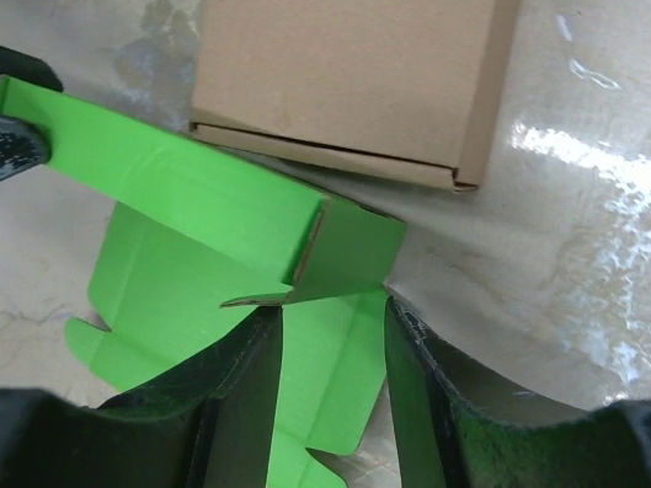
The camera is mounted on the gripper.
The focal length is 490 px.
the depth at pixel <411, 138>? 13.2cm.
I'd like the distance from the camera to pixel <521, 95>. 16.7cm.
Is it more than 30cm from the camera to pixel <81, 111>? No.
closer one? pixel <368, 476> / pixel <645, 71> Pixel <645, 71>.
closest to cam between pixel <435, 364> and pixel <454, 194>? Pixel <435, 364>.
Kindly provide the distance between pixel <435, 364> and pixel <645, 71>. 12.7cm.
